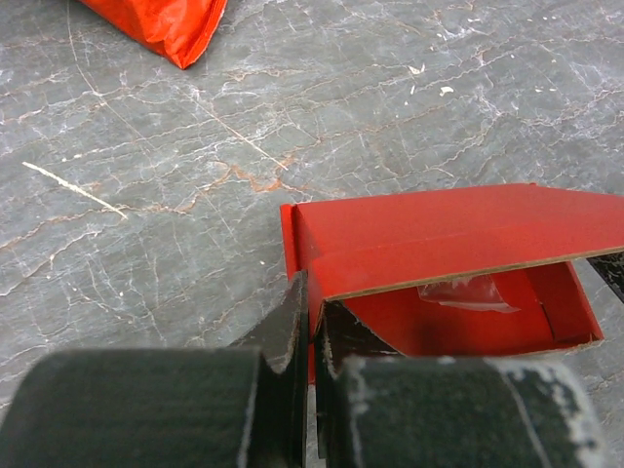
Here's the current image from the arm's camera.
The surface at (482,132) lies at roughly 24 centimeters from the camera.
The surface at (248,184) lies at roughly 21 centimeters from the camera.
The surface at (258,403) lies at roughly 4 centimeters from the camera.
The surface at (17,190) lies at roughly 20 centimeters from the camera.
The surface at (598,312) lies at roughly 19 centimeters from the camera.
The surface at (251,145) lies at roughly 22 centimeters from the camera.
